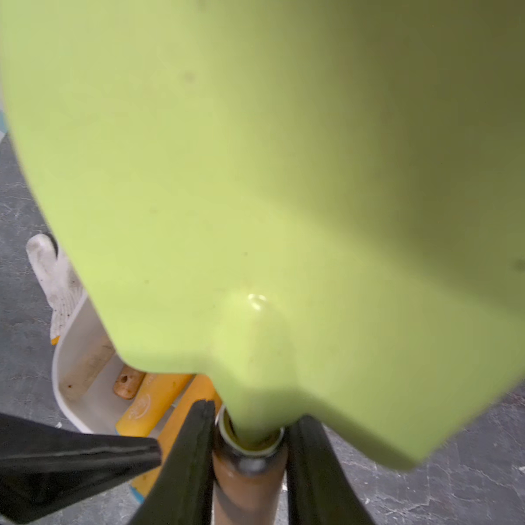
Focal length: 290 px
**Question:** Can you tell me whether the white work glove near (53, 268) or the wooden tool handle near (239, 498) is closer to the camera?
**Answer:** The wooden tool handle

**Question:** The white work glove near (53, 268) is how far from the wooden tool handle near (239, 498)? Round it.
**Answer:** 38 centimeters

